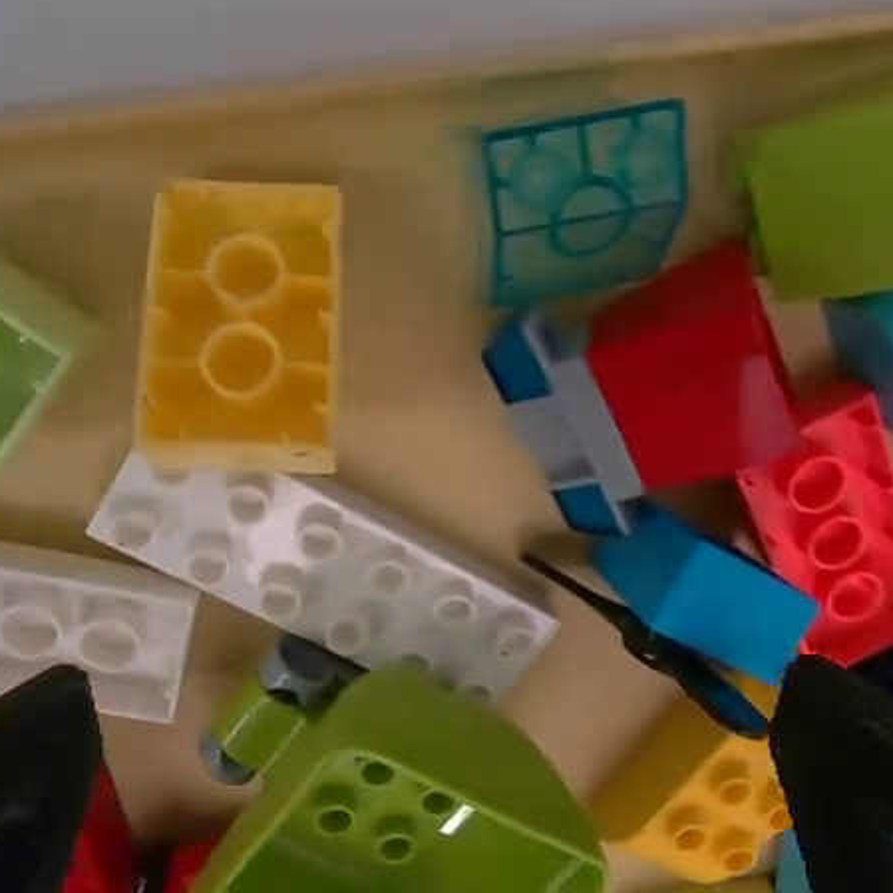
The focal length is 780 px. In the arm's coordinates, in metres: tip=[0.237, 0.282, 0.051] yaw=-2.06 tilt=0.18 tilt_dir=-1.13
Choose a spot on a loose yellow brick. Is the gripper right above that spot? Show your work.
Loose yellow brick: pixel (239, 388)
Where the gripper would land: (399, 475)
Error right in the image ≈ -0.028 m
Error up in the image ≈ 0.027 m
Image right, in the arm's axes = (cos(yaw), sin(yaw)) = (cos(-2.06), sin(-2.06)) = (-0.470, -0.883)
Image up, in the arm's axes = (-sin(yaw), cos(yaw)) = (0.883, -0.470)
Move = error right × image right + error up × image up = -0.028 × (-0.470, -0.883) + 0.027 × (0.883, -0.470) = (0.037, 0.012) m
Target = tip + move = (0.237, 0.282) + (0.037, 0.012) = (0.274, 0.294) m
Length of the move = √(0.037² + 0.012²) = 0.039 m
Lined up (within 0.02 m)? 0.039 ≥ 0.02, so no
